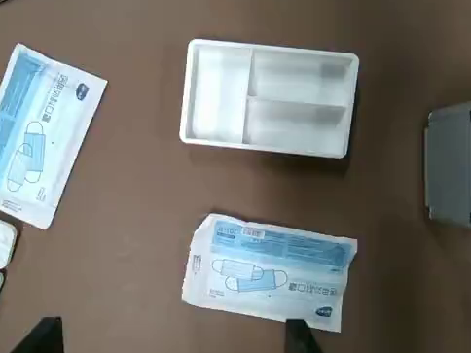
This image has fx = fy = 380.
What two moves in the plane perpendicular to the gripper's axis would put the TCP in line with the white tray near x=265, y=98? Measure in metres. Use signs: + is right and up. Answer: 0.101, 0.149
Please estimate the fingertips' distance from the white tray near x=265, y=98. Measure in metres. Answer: 0.450
